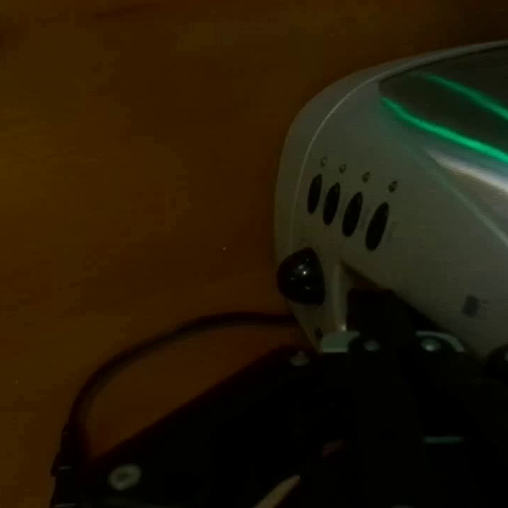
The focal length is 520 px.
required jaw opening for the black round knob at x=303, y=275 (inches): 0.8
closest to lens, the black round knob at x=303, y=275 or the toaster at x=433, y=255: toaster
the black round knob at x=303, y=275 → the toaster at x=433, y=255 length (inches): 2.7
